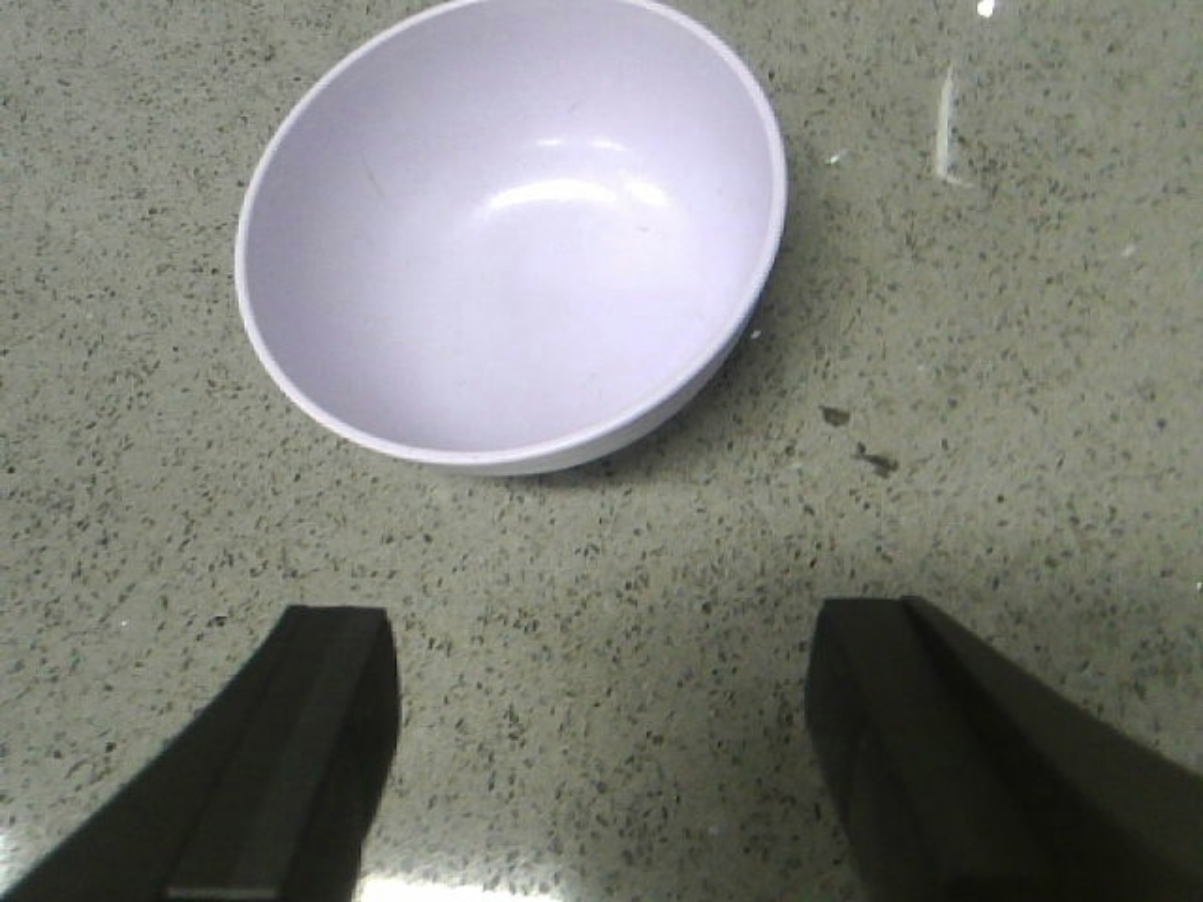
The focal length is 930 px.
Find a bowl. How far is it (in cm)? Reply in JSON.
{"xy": [512, 226], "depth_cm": 27.3}
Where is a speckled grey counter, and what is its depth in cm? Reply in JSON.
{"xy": [978, 376], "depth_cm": 24.6}
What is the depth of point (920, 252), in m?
0.263
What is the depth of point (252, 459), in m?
0.275
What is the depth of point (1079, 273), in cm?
25.3
